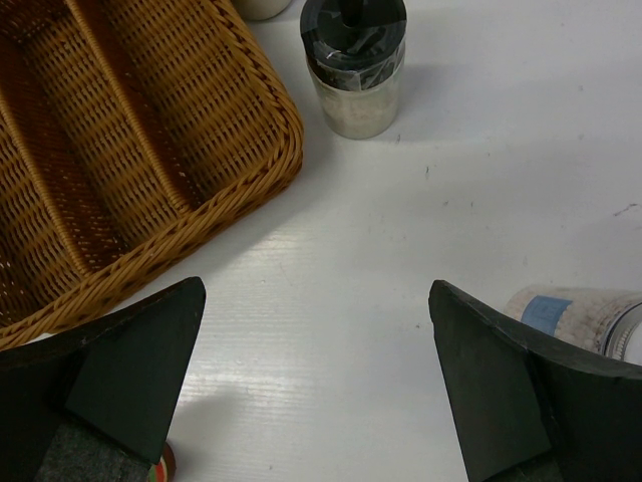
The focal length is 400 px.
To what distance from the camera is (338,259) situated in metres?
0.320

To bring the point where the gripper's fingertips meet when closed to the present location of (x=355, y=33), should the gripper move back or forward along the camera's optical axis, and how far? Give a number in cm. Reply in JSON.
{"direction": "forward", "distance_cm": 7.0}

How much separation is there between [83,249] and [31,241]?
93 mm

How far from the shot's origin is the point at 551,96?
0.311 metres

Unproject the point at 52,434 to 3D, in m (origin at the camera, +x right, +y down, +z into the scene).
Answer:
(-0.050, 0.035, 0.071)

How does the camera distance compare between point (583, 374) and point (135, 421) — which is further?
point (135, 421)

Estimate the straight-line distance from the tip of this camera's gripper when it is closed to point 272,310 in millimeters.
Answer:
183

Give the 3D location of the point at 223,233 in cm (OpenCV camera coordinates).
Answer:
(-9.0, -0.5, 33.3)

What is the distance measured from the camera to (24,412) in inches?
2.53

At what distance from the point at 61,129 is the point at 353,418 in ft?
1.164

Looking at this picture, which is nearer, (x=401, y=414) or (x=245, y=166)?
(x=401, y=414)

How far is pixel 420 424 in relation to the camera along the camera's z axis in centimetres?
30.2

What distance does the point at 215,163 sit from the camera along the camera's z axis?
13.00 inches

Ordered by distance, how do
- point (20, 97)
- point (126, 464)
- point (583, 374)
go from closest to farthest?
1. point (583, 374)
2. point (126, 464)
3. point (20, 97)

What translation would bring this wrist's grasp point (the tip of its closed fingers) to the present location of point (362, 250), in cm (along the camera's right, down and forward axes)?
(3.2, -0.9, 16.9)

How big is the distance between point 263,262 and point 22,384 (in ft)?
0.865

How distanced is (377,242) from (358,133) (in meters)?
0.088

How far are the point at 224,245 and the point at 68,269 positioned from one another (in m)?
0.137

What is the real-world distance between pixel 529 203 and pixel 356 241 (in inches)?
5.43

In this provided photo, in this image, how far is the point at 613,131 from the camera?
0.303 m

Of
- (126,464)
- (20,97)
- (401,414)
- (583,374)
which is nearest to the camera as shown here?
(583,374)

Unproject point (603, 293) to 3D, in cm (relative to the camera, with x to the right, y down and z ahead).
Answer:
(14.1, 2.8, 20.0)

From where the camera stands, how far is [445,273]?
309mm

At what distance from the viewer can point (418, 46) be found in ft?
1.075

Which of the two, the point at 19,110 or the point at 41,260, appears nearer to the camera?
the point at 19,110

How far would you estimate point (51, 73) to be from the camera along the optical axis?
0.359 meters

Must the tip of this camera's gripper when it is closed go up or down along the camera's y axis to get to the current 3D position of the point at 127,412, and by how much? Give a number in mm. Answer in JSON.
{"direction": "down", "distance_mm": 24}
